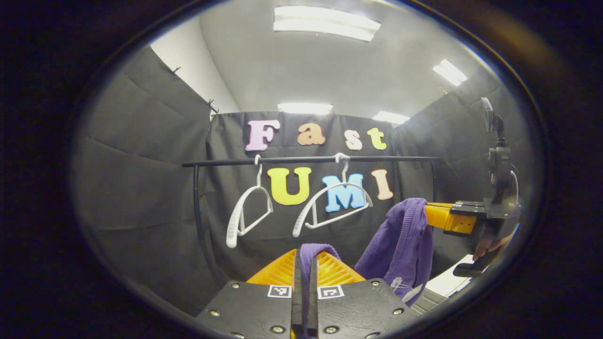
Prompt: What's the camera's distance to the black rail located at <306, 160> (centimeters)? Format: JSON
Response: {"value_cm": 42.1}

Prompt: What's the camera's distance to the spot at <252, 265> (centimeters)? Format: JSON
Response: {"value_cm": 81.6}

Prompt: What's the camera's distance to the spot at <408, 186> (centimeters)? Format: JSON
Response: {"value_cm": 97.8}

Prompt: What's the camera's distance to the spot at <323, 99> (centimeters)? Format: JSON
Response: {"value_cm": 281.4}

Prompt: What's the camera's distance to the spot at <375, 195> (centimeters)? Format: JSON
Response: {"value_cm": 100.5}

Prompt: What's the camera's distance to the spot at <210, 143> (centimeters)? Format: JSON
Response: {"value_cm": 110.0}

